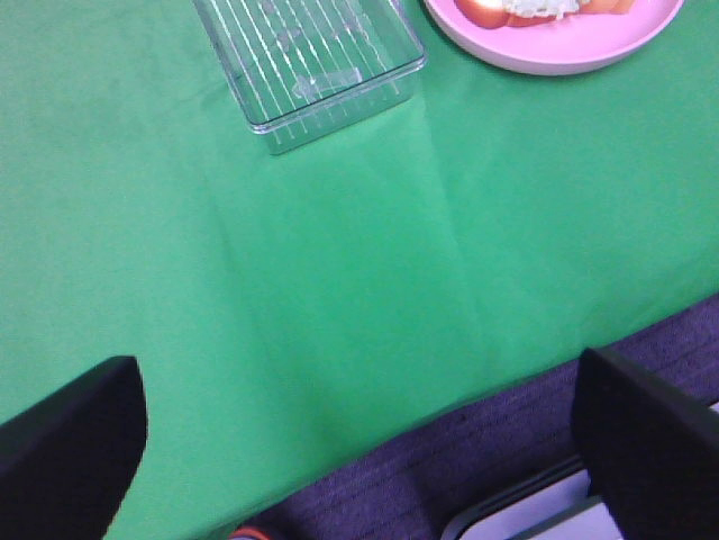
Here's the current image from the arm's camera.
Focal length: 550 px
camera-to-spot at pixel (19,135) distance (centimetres):
43.0
front-most of the spot at pixel (710,357), the spot at pixel (316,205):
spot at pixel (316,205)
depth to the spot at pixel (47,231) (centimetres):
40.2
the spot at pixel (287,398) depth value (centimetres):
35.8
the spot at pixel (178,485) depth from viewpoint (centimetres):
34.2
the spot at pixel (258,488) camera range (centimetres):
34.1
